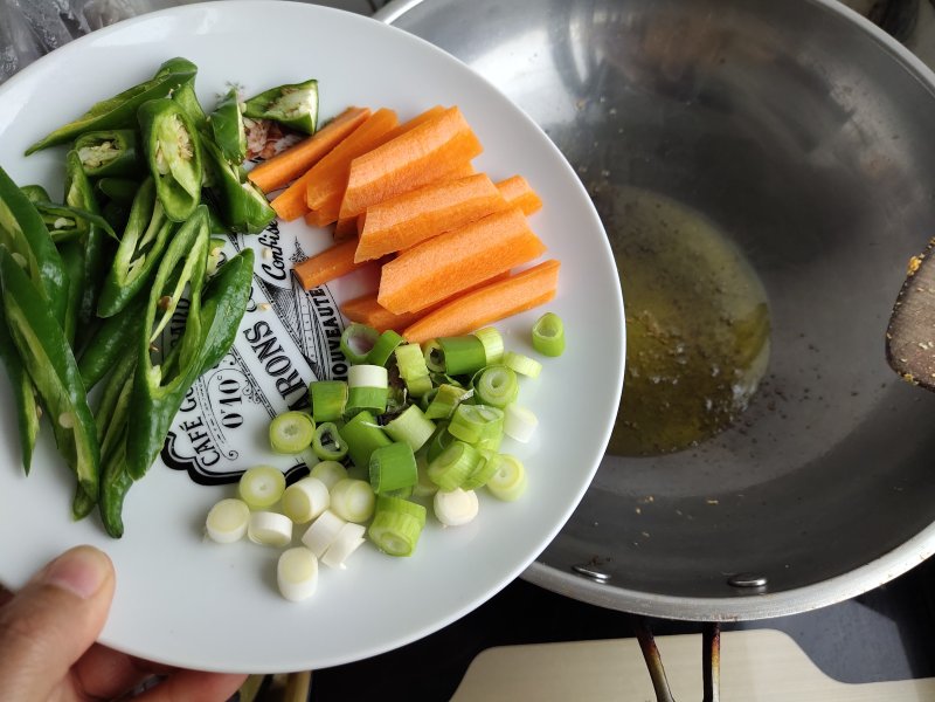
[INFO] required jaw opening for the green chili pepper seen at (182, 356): 18 millimeters
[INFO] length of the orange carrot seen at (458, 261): 53 millimeters
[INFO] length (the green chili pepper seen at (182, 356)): 80 millimeters
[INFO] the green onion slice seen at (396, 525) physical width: 15 millimeters
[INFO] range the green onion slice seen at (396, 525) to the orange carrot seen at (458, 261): 91 millimeters
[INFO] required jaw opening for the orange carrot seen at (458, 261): 19 millimeters
